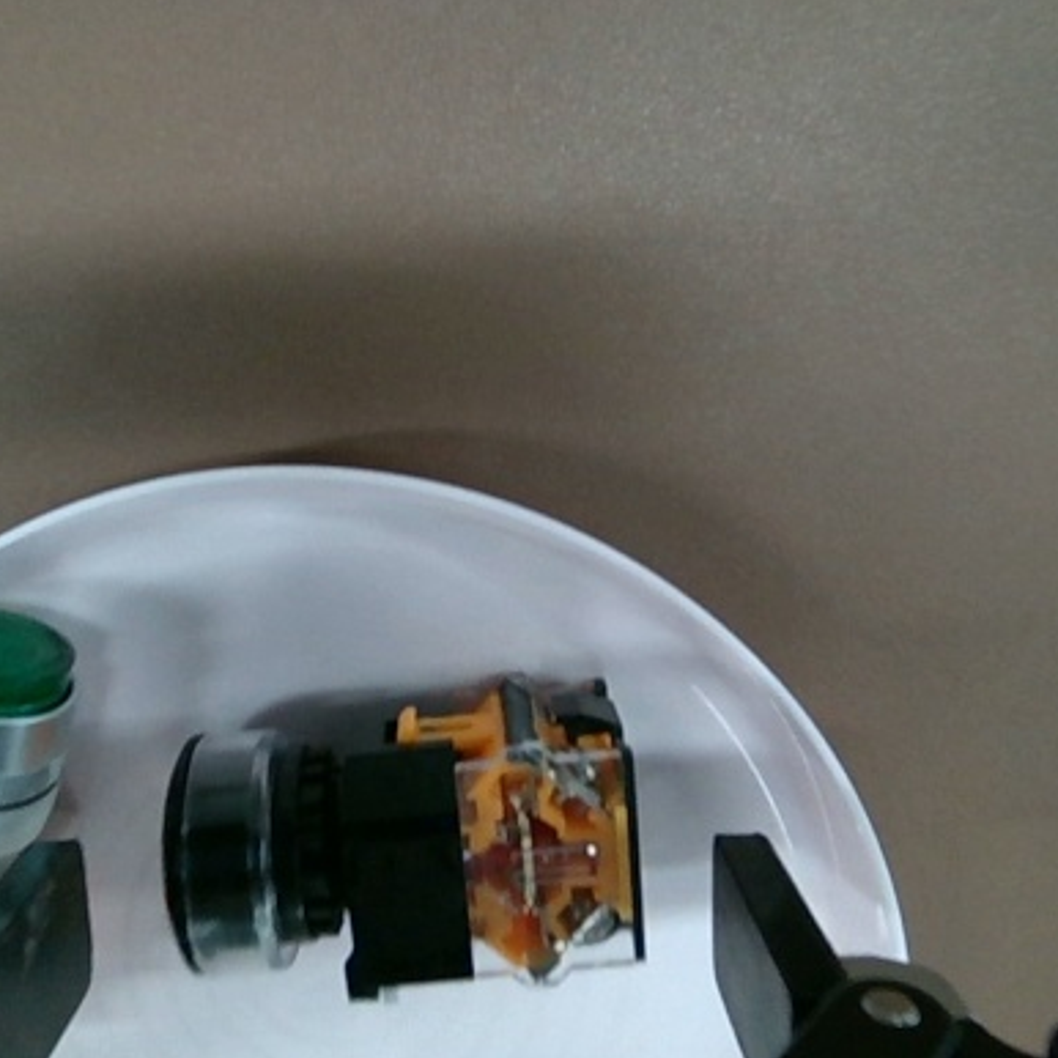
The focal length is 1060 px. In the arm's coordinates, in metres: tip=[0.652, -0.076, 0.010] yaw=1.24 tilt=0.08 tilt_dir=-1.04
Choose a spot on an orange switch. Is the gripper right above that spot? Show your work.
Orange switch: at (412, 831)
Spot straight below the gripper: (399, 856)
Offset right in the image ≈ 0.004 m
Offset up in the image ≈ 0.010 m
Image right, in the arm's axes = (cos(yaw), sin(yaw)) = (cos(1.24), sin(1.24)) = (0.325, 0.946)
Image up, in the arm's axes = (-sin(yaw), cos(yaw)) = (-0.946, 0.325)
Move = offset right · image right + offset up · image up = 0.004 · (0.325, 0.946) + 0.010 · (-0.946, 0.325) = (-0.008, 0.007) m
New position = tip + move = (0.652, -0.076) + (-0.008, 0.007) = (0.644, -0.069) m
Distance to move = √((-0.008)² + 0.007²) = 0.011 m
Lined up (within 0.02 m)? 0.011 < 0.02, so yes
